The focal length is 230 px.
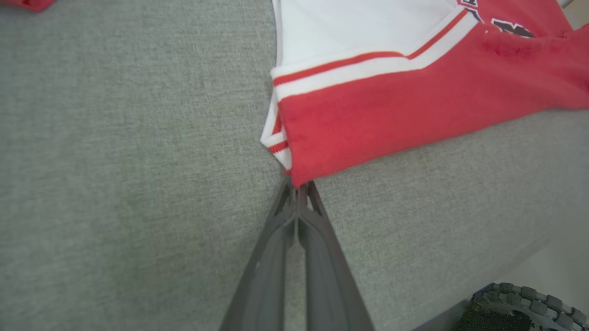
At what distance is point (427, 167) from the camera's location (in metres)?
0.127

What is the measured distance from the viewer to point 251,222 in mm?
95

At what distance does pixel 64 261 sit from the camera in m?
0.073

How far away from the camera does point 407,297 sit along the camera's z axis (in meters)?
0.120

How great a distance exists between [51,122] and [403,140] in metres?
0.156

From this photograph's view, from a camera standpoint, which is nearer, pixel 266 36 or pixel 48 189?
pixel 48 189

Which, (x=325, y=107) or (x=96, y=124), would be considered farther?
(x=325, y=107)

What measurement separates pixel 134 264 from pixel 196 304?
0.027m

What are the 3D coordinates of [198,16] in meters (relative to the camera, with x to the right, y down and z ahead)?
(-0.047, -0.071, 0.110)

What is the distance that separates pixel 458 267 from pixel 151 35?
20.9cm

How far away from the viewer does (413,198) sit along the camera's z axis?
123mm

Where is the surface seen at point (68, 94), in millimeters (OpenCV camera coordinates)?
(-88, -25, 84)

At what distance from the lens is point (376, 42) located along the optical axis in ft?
0.435

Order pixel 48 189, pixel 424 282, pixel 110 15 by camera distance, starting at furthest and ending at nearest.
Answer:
pixel 424 282, pixel 110 15, pixel 48 189

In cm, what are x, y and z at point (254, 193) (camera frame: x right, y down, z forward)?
(-1.6, 1.5, 9.7)

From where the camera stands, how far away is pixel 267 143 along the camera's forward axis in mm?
102

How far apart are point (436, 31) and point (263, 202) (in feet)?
0.517

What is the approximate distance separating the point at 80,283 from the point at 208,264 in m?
0.043

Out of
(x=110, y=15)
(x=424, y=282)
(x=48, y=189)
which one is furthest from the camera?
(x=424, y=282)

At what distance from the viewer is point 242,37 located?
4.43 inches

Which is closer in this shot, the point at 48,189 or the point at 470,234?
the point at 48,189

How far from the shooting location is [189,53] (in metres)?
0.103

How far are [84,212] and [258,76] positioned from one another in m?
0.088
